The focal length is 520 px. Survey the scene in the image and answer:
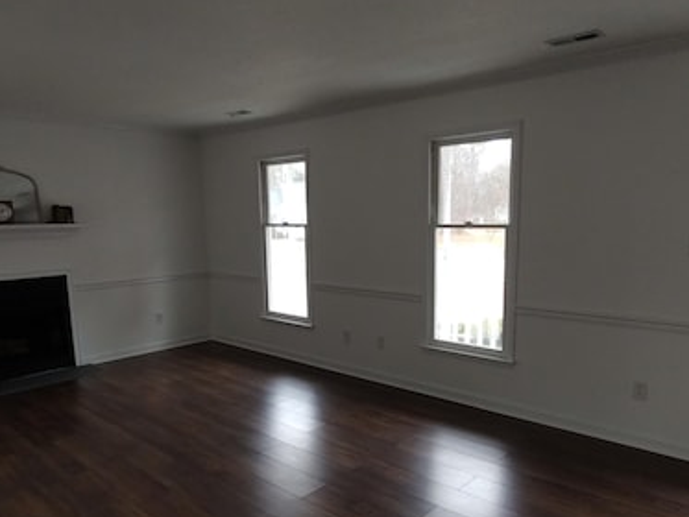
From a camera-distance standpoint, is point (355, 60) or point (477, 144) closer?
point (355, 60)

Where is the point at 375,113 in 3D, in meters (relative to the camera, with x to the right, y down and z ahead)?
(0.27, -1.19, 4.50)

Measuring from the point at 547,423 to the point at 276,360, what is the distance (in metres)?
2.89

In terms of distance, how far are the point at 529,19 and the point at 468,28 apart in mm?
297

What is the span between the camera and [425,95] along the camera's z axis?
4117 millimetres

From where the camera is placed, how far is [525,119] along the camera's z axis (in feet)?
11.9

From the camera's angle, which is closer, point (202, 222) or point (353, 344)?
point (353, 344)

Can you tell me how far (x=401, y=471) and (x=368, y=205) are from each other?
7.88 ft

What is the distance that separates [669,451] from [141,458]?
3275 mm

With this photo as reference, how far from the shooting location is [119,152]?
18.5 ft

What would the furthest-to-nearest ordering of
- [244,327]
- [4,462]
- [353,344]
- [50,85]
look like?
[244,327] → [353,344] → [50,85] → [4,462]

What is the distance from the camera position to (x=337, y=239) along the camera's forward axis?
4939 mm

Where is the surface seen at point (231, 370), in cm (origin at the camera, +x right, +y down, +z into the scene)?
(-111, 113, 511)

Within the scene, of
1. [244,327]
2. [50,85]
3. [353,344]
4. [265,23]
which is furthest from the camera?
[244,327]

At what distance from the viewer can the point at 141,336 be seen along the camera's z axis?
19.2 ft

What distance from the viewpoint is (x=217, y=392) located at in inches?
174

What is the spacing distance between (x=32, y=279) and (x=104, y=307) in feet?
2.41

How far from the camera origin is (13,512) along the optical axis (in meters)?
2.61

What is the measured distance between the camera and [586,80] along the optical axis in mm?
3342

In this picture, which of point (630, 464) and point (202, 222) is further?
point (202, 222)

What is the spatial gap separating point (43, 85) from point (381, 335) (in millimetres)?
3204

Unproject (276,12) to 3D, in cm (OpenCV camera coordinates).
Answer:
(-31, -113, 255)

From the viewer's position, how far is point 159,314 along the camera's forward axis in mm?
6031
